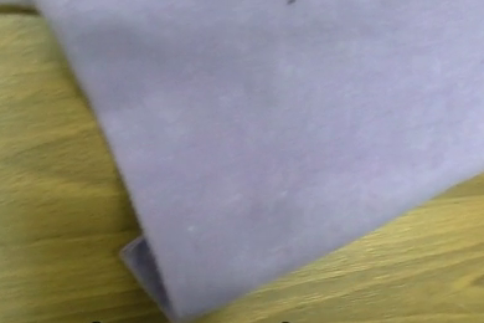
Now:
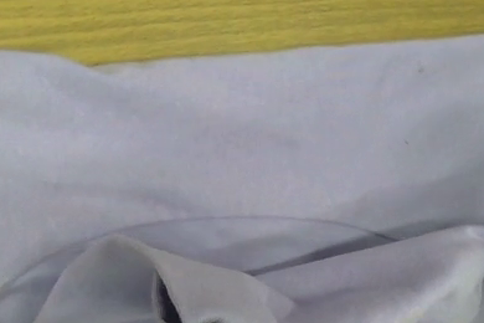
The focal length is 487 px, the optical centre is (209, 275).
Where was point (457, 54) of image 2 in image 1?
out of view
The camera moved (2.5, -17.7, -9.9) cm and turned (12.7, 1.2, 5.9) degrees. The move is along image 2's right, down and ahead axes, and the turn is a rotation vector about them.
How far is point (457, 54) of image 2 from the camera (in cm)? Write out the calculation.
In image 1: out of view, so can't triangulate
Depth ≈ 26.7 cm
